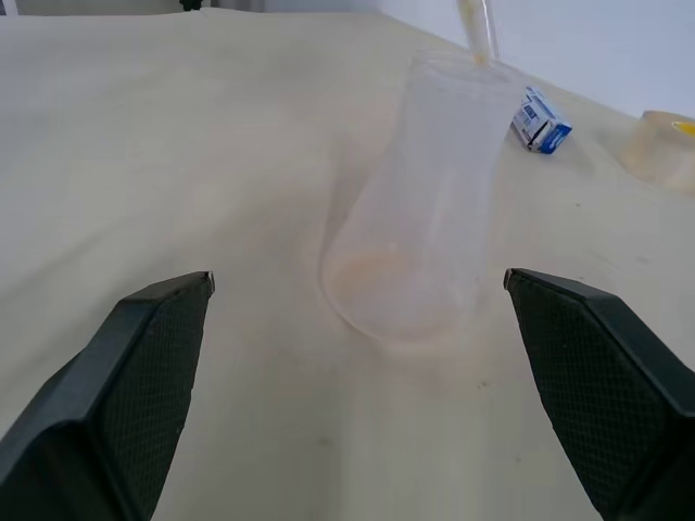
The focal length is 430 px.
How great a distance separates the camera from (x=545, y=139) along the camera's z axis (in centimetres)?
45.6

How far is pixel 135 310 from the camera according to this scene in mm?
71

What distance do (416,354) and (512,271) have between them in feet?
0.41

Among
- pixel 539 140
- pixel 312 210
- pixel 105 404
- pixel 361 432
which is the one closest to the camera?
pixel 105 404

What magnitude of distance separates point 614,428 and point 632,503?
1.0cm

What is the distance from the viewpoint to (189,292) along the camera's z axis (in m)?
0.09

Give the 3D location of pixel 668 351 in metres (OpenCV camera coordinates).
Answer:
(0.049, 0.014, 0.064)

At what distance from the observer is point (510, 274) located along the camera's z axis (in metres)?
0.10

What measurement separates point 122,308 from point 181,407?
22mm

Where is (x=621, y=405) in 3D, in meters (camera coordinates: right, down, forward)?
(0.042, 0.022, 0.064)

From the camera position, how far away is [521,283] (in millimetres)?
97

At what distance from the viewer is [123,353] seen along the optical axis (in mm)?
62

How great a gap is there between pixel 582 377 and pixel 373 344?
15.3cm

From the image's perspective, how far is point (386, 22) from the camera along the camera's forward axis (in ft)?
2.86

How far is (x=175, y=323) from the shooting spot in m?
0.08

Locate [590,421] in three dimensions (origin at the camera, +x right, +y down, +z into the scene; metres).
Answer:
(0.041, 0.027, 0.071)

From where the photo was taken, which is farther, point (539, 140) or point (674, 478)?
point (539, 140)

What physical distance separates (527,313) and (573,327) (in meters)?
0.02

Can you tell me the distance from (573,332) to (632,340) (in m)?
0.01

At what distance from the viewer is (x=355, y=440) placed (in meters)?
0.18

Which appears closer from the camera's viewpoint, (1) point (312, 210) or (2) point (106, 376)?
(2) point (106, 376)

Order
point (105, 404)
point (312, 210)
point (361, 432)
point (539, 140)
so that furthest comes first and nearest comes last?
1. point (539, 140)
2. point (312, 210)
3. point (361, 432)
4. point (105, 404)

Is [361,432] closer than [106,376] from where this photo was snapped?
No
